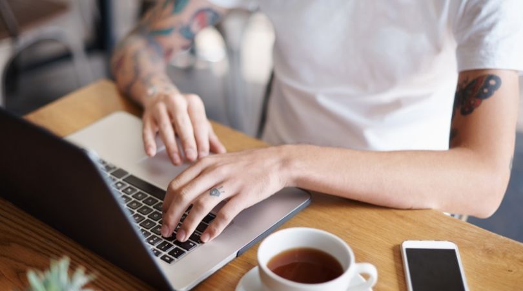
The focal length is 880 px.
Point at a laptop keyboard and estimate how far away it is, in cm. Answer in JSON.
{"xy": [151, 214], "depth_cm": 99.4}
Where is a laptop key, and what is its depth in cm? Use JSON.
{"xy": [145, 187], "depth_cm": 104.9}
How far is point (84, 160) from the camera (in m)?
0.798
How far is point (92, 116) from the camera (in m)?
1.218
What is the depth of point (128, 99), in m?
1.262
